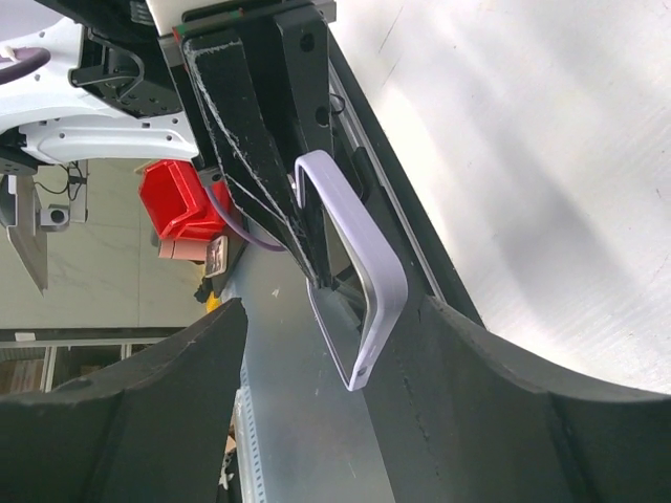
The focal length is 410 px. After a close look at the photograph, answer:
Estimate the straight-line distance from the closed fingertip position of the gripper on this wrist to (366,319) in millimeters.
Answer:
15

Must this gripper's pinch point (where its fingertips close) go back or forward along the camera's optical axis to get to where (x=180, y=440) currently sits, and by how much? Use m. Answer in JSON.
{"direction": "back", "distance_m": 0.063}

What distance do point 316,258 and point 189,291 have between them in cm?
294.1

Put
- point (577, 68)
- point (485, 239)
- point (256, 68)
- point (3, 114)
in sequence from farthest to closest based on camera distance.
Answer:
point (3, 114)
point (485, 239)
point (577, 68)
point (256, 68)

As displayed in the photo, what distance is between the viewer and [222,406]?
11.7 centimetres

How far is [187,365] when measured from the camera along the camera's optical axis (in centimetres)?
9.0

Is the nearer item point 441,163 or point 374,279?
point 374,279

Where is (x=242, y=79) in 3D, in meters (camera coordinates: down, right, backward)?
(-0.074, -0.039, -0.170)

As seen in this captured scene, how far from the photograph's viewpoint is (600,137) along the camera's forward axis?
234 millimetres

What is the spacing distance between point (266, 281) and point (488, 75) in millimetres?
472

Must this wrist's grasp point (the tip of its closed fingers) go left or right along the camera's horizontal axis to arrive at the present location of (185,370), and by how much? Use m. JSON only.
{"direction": "left", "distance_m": 0.031}

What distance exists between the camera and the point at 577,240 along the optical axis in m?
0.241

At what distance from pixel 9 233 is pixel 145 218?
2.659 metres

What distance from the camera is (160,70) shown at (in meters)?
0.264

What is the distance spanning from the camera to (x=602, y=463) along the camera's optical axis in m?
0.053

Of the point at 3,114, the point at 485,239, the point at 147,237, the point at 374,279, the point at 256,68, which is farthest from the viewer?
the point at 147,237

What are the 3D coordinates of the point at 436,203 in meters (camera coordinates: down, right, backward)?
(-0.045, 0.085, -0.348)

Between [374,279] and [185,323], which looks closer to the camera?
[374,279]

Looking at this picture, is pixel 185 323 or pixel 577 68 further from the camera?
pixel 185 323

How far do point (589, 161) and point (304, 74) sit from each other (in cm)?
17.4

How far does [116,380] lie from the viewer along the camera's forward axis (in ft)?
0.249

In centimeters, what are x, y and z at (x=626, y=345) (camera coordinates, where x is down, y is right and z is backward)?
(4.7, 15.3, -21.4)

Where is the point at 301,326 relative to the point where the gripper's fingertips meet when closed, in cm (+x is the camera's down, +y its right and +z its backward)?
(7.6, -4.6, -40.6)

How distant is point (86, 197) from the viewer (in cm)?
80.9

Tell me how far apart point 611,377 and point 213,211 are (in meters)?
0.731

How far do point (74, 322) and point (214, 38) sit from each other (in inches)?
111.51

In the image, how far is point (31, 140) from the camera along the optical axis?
1.293 ft
